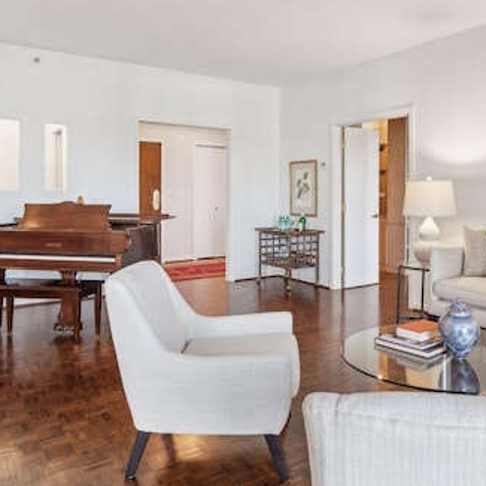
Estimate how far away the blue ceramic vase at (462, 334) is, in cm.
218.0
